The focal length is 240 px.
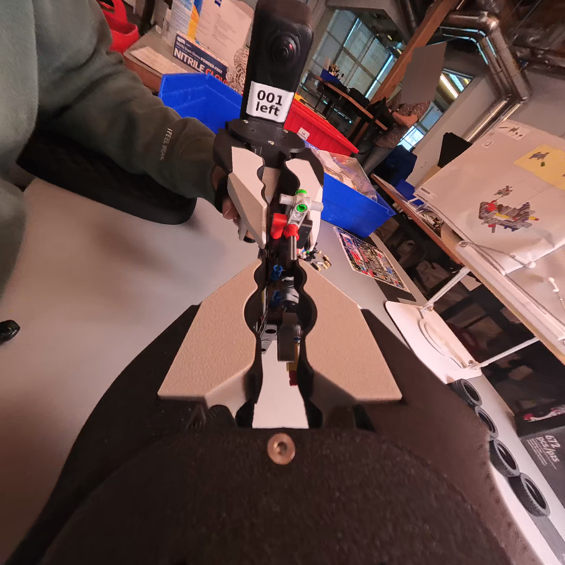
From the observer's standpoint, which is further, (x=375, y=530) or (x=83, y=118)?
(x=83, y=118)

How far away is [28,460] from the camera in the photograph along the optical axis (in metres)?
0.128

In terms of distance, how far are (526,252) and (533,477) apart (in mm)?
336

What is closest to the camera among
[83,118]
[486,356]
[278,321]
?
[278,321]

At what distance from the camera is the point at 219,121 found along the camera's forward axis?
625mm

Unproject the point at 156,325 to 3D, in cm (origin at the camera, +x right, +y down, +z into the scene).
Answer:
(-11.3, 3.8, 21.2)

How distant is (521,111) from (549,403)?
5507 millimetres

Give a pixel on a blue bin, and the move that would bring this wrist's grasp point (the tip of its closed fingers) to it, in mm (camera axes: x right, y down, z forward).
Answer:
(352, 201), offset (170, -182, 423)

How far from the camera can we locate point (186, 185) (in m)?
0.286

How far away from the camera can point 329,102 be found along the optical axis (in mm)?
3469

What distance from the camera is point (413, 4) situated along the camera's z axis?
3744mm

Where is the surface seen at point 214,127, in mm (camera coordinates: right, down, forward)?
(-180, -413, 633)

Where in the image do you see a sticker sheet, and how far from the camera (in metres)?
(370,259), 0.605 metres

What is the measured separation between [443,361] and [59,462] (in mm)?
523

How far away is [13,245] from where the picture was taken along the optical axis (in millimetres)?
189

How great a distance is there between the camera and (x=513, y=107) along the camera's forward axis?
3778 mm

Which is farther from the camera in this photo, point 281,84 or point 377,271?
point 377,271

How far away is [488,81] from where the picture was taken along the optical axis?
378.1 cm

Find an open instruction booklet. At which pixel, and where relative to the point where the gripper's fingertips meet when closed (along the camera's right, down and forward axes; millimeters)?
(500, 214), offset (360, -97, 239)

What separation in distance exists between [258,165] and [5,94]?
17.6 cm
